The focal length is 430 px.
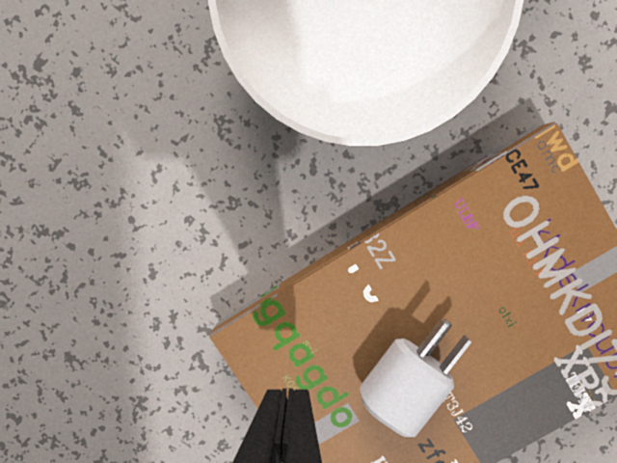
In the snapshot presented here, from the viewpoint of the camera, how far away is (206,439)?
0.776ft

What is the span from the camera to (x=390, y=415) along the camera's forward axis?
18.3 centimetres

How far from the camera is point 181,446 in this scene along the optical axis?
0.237m

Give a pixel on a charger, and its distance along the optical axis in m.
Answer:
(411, 382), 0.181 m

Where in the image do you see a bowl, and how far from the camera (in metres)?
(364, 61), 0.209 metres

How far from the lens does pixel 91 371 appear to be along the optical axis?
23.3 centimetres

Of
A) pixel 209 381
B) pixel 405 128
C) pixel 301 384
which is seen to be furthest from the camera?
pixel 209 381

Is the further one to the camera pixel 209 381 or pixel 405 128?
pixel 209 381

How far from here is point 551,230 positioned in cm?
19.9

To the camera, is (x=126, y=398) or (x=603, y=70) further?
(x=126, y=398)

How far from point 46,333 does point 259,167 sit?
14.6 centimetres

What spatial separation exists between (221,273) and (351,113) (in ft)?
0.343

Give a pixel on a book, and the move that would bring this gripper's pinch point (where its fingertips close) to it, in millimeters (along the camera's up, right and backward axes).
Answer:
(473, 271), offset (50, 86, -29)

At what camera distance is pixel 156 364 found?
232 millimetres

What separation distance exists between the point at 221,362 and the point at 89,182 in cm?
11.7

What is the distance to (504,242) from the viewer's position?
7.86 inches

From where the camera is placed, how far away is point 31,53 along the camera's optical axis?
21.5 cm

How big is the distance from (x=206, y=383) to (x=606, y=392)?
7.89 inches

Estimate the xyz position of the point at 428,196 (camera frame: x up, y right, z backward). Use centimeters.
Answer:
(1.7, 5.8, -20.6)

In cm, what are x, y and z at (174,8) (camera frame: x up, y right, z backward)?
(11.0, -6.6, -21.1)
